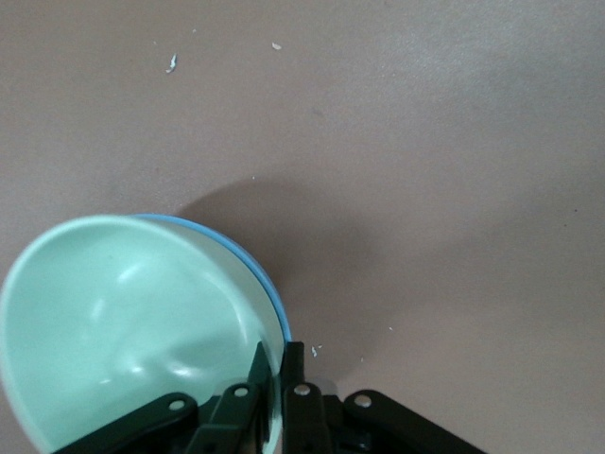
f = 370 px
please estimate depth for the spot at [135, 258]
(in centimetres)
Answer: 16.6
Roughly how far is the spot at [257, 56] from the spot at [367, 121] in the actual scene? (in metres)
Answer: 0.068
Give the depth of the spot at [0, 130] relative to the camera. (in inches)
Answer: 8.5
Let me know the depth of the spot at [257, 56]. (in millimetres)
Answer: 195
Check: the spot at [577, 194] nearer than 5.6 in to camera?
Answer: no
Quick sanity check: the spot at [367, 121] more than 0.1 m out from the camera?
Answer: yes
